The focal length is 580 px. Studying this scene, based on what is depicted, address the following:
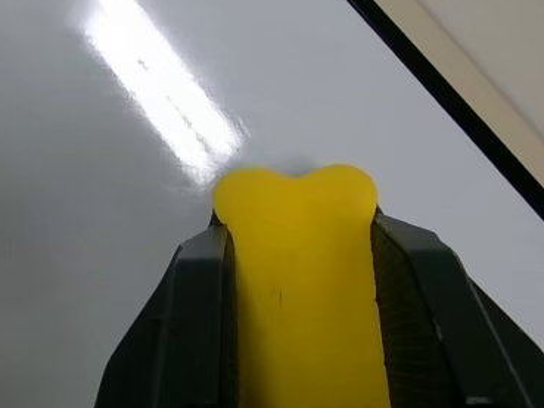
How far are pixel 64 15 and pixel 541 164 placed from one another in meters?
0.103

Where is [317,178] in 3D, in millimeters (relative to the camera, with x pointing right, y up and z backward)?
(8, 5, -107)

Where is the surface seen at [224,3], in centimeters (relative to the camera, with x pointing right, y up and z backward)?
(-1.0, 4.2, -11.9)

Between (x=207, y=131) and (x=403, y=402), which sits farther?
(x=207, y=131)

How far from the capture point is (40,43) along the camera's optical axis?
11.4 centimetres

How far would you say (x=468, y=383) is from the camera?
0.064 meters

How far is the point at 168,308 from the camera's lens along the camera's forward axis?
2.92 inches

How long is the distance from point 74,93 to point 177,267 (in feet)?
0.167

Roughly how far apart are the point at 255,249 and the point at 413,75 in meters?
0.053

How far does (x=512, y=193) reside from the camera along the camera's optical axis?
118 millimetres

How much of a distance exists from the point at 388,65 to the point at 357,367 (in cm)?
6.3

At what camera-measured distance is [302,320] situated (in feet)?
0.301

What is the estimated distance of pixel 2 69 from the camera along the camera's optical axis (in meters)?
0.112

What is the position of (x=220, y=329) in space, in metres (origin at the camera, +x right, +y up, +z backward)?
(-0.006, -0.015, -0.070)

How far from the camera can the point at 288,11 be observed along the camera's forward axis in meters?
0.120

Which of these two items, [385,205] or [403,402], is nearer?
[403,402]

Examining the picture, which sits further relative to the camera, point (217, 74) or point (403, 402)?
point (217, 74)

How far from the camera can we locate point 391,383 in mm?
87

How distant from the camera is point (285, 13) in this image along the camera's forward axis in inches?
4.74

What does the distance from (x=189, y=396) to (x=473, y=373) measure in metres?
0.031
